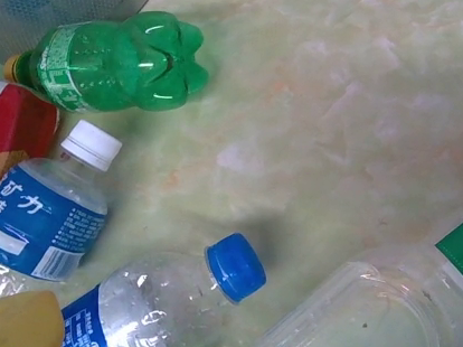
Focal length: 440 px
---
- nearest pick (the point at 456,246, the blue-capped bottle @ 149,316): The point at 456,246.
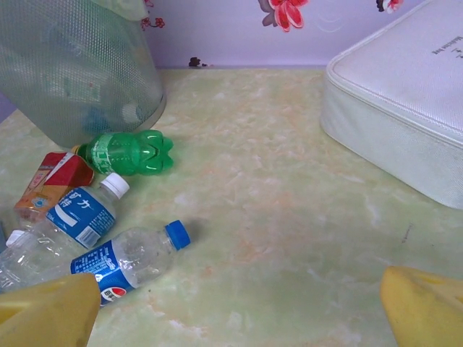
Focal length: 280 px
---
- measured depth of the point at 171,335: 26.8 cm.
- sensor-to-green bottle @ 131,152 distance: 36.6 cm.
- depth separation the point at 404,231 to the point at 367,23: 16.4 cm.
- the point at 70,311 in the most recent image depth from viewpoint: 8.0 cm.
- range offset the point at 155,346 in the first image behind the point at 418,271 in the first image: 4.4 cm.
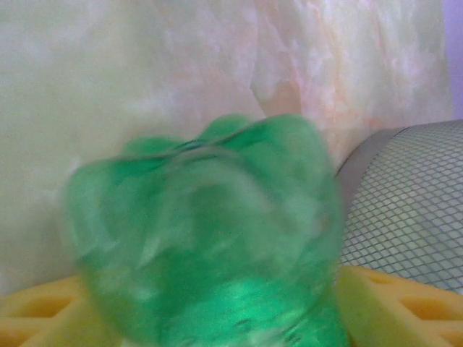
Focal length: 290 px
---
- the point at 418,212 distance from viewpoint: 11.5 cm.
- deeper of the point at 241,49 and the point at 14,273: The point at 241,49.
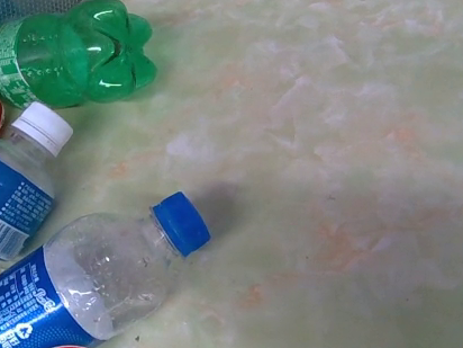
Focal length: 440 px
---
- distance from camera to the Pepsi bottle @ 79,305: 18.7 cm.
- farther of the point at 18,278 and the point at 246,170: The point at 246,170.
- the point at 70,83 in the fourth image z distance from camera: 27.7 cm.
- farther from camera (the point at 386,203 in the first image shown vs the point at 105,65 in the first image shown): The point at 105,65 in the first image shown.
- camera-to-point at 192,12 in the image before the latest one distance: 10.3 cm.
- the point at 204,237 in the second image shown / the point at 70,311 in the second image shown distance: 25.1 cm.
